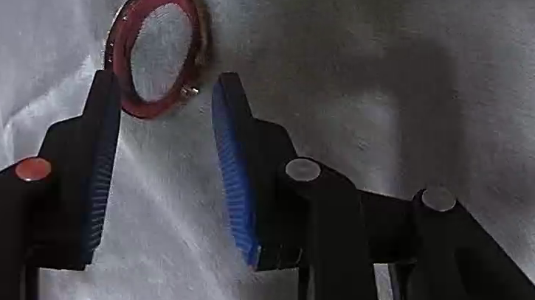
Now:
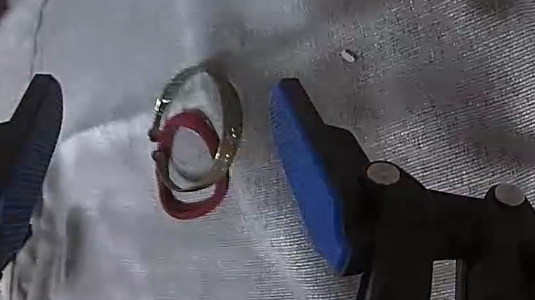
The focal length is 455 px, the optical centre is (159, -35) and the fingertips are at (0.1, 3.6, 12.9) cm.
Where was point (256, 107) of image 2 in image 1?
[130, 62]
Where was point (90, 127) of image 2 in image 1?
[19, 110]
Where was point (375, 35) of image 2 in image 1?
out of view
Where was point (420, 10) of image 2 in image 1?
out of view
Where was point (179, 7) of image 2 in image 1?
out of view
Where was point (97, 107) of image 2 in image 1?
[20, 91]
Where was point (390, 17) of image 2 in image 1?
out of view
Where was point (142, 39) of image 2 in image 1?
[44, 21]
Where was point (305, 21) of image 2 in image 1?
out of view
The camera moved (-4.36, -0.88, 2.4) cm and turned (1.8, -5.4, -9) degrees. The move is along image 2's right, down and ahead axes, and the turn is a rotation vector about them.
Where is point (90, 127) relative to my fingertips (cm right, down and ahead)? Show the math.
In image 1: (19, 110)
Lens distortion: too large to triangulate
Depth ≈ 30.5 cm
Right of the camera ≈ -4.9 cm
Down from the camera ≈ 11.5 cm
From the fingertips = (right, down, depth) - fingertips = (-4.9, 11.5, 30.5) - (0.1, 3.6, 12.9) = (-5.0, 7.9, 17.6) cm
Between the fingers? no
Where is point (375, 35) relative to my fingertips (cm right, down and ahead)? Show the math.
In image 1: out of view, so can't triangulate
Depth ≈ 15.1 cm
Right of the camera ≈ 7.9 cm
Down from the camera ≈ 2.5 cm
From the fingertips = (right, down, depth) - fingertips = (7.9, 2.5, 15.1) - (0.1, 3.6, 12.9) = (7.8, -1.1, 2.2) cm
Between the fingers? no
